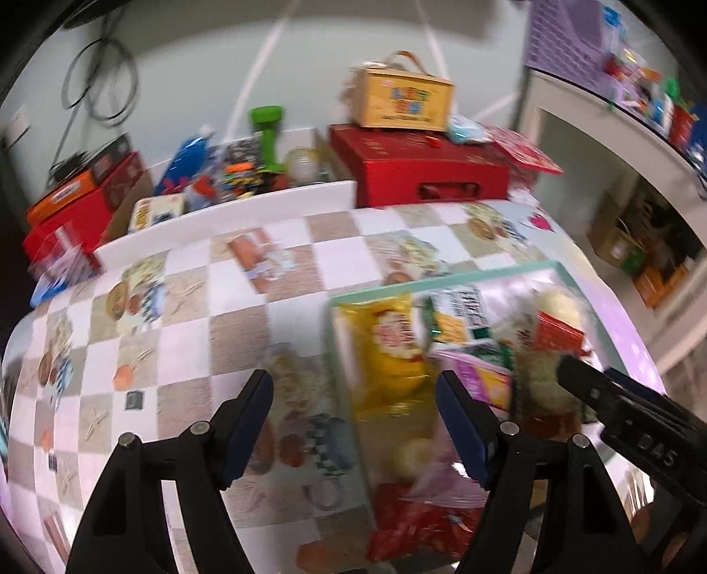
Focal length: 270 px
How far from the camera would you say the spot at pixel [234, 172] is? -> 447 mm
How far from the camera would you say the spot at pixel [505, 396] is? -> 139 mm
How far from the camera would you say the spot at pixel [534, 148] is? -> 507 mm
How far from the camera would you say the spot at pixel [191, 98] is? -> 369 mm
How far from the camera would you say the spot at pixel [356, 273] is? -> 285 mm
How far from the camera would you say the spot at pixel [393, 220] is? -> 337 mm
